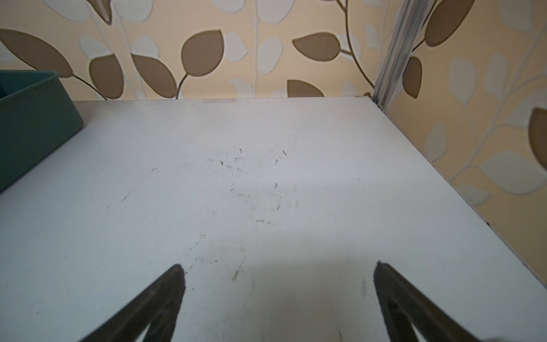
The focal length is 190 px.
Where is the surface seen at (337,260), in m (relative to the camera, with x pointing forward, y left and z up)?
(0.191, -0.056, -0.088)

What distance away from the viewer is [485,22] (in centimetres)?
28.0

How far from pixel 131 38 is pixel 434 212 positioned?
59.4 centimetres

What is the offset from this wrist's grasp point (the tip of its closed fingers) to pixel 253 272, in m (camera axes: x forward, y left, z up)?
(0.086, 0.024, -0.043)

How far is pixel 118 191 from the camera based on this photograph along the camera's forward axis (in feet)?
0.807

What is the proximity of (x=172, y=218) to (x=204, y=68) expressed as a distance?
13.51 inches

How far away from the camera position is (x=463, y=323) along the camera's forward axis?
0.512ft

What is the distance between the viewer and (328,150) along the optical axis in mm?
316

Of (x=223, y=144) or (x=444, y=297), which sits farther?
(x=223, y=144)

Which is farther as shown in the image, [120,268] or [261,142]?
[261,142]

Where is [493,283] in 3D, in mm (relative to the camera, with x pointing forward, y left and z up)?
(178, -197, -102)

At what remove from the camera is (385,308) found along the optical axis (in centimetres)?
8.5

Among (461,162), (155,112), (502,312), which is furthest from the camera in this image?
(155,112)

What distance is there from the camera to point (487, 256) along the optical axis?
195 millimetres

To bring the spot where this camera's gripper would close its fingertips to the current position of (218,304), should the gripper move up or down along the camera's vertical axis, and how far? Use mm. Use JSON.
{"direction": "down", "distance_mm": 60}

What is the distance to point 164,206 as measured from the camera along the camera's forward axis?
23.1cm

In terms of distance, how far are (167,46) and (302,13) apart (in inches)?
11.35

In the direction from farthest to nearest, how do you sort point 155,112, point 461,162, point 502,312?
point 155,112 → point 461,162 → point 502,312

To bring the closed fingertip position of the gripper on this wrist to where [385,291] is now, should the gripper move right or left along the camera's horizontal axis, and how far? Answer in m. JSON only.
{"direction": "right", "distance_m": 0.047}

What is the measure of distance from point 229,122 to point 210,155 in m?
0.096

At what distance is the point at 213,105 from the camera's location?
16.59 inches

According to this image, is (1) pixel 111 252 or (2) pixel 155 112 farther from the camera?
(2) pixel 155 112

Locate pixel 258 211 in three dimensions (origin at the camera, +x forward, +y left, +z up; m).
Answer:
(0.229, 0.026, -0.051)

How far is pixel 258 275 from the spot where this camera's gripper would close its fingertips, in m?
0.098

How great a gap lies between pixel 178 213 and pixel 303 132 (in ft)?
0.765

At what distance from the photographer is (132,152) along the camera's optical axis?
30.3cm

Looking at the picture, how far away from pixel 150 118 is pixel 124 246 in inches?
10.22
